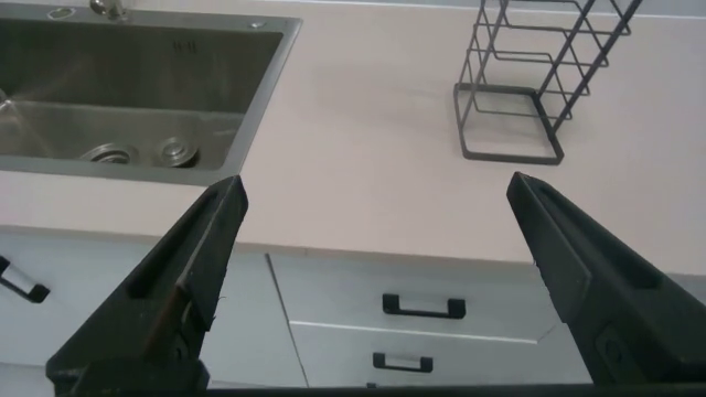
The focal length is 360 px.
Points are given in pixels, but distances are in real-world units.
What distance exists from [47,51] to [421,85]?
0.695 metres

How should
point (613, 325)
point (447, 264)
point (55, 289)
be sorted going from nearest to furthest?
point (613, 325), point (447, 264), point (55, 289)

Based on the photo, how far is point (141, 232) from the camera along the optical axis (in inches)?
14.97

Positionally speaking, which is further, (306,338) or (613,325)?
(306,338)

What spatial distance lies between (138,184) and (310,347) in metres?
0.381

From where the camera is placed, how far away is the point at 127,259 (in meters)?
0.421

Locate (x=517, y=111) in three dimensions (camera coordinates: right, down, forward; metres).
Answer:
(0.224, -0.125, 0.483)

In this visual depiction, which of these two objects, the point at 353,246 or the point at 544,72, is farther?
the point at 544,72

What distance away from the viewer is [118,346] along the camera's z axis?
2.67 inches

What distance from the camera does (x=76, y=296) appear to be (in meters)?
0.516

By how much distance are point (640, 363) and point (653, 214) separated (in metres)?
0.409

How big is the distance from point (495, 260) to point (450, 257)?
0.043 meters

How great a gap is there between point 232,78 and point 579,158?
573mm

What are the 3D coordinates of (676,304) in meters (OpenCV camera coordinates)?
(0.068, 0.021, 0.074)

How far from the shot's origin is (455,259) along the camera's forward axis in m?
0.354

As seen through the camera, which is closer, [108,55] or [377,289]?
[377,289]

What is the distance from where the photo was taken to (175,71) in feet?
2.195

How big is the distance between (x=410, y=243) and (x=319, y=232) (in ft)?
0.307

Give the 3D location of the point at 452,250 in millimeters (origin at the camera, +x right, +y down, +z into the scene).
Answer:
(100, 46, 356)

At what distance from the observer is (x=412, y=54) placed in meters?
0.579

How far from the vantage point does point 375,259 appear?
36.6cm

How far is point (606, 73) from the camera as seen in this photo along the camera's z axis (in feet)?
1.796

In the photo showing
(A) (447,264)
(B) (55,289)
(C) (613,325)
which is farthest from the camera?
(B) (55,289)
